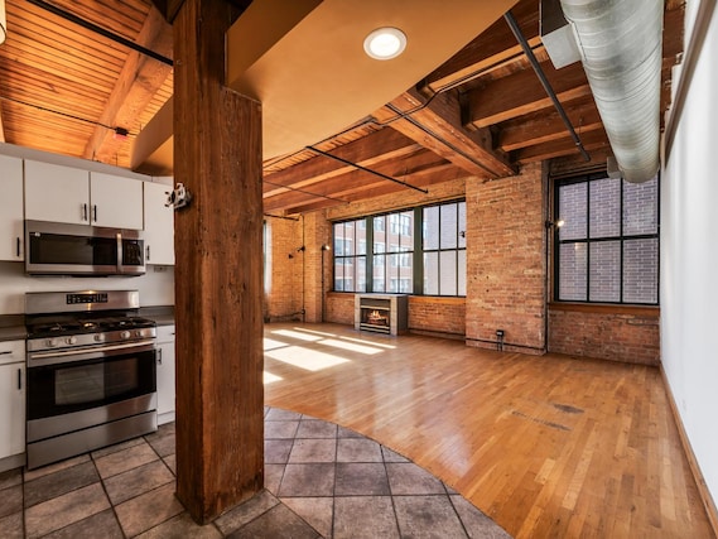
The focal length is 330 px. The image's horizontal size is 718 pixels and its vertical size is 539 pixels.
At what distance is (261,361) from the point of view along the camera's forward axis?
6.48ft

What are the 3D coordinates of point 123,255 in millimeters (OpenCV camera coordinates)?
(-2107, -124, 2928)

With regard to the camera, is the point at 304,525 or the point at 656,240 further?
the point at 656,240

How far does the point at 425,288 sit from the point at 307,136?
5.34 meters

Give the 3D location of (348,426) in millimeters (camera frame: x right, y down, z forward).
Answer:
(-93, 1383, 2948)

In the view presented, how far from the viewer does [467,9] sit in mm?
1379

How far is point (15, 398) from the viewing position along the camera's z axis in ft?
7.12

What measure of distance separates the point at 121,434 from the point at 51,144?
15.6 ft

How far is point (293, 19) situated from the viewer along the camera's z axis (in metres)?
1.48

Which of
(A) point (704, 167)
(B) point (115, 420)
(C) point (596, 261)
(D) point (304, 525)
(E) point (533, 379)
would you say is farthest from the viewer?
(C) point (596, 261)

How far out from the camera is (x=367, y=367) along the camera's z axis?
4801 millimetres

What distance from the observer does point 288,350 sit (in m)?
5.86

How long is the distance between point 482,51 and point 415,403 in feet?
10.8

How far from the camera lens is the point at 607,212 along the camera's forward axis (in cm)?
521

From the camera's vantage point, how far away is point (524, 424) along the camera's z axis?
3.00 m

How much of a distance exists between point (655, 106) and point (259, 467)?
11.8 feet

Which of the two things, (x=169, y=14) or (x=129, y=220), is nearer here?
(x=169, y=14)

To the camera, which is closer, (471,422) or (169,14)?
(169,14)

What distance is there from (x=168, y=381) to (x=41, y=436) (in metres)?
0.83

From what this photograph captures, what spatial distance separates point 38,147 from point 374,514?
21.8 feet

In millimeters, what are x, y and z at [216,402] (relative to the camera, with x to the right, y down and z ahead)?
(-769, 712, 1777)

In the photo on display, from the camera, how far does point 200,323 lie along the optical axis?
1.73 metres

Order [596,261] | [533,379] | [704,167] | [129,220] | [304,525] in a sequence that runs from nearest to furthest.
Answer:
[304,525], [704,167], [129,220], [533,379], [596,261]
